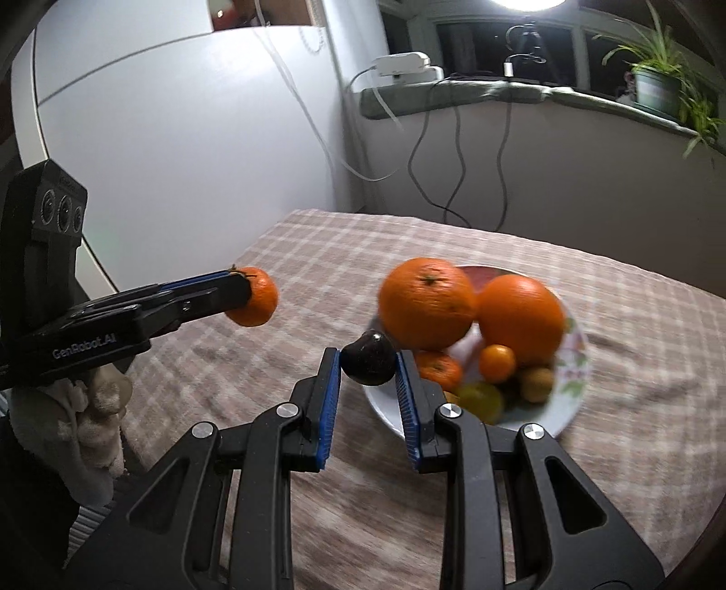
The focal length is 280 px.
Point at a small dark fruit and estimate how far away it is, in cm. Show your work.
Pixel: (369, 359)
Endpoints: (348, 377), (393, 344)
Span in pixels = sqrt((393 - 348)^2 + (377 - 344)^2) = 56 px
Real span: about 2.4 cm
Distance = focal length * real span / span in pixels = 280 * 2.4 / 56 = 12.0 cm
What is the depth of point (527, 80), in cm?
39.7
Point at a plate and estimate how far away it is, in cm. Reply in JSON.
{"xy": [570, 400], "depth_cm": 13.6}
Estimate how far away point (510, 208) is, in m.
0.558
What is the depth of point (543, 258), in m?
0.284
